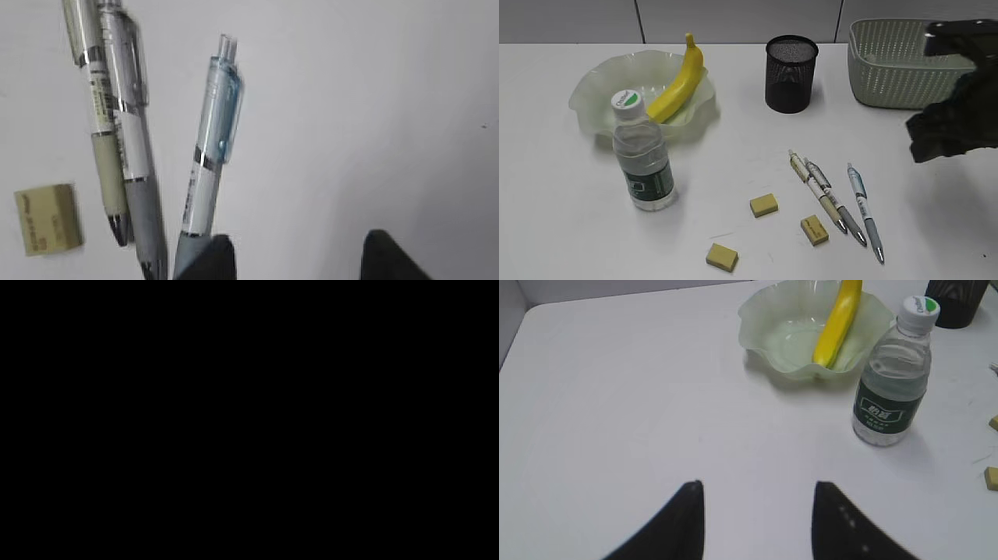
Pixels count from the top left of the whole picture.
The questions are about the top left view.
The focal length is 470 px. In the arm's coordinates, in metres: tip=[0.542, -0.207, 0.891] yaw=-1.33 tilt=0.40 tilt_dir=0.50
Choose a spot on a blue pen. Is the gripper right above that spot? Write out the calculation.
Blue pen: at (215, 143)
Going straight down, the gripper lands at: (317, 219)
Gap right in the image ≈ -0.046 m
Gap up in the image ≈ 0.035 m
Image right, in the arm's axes = (cos(yaw), sin(yaw)) = (cos(-1.33), sin(-1.33)) = (0.238, -0.971)
Image up, in the arm's axes = (-sin(yaw), cos(yaw)) = (0.971, 0.238)
Move = gap right · image right + gap up · image up = -0.046 · (0.238, -0.971) + 0.035 · (0.971, 0.238) = (0.023, 0.053) m
New position = tip + move = (0.542, -0.207) + (0.023, 0.053) = (0.565, -0.154) m
Distance to move = √(0.023² + 0.053²) = 0.058 m
Lined up (within 0.02 m)? 0.058 ≥ 0.02, so no
